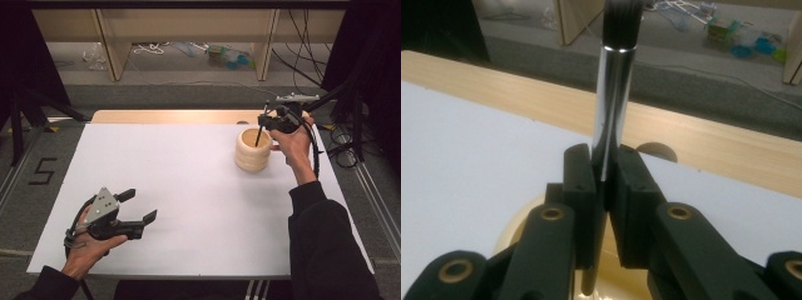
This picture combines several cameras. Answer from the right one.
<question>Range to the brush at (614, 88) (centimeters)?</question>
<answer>7.4 centimeters.</answer>
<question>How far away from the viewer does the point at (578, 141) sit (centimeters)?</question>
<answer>33.3 centimeters.</answer>
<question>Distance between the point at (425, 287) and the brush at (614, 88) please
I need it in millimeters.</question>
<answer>59 millimeters.</answer>
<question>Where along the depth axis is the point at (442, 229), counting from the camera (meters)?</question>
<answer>0.263 meters.</answer>
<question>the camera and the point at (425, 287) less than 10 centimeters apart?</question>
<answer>Yes.</answer>
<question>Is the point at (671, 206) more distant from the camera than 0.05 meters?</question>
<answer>Yes.</answer>
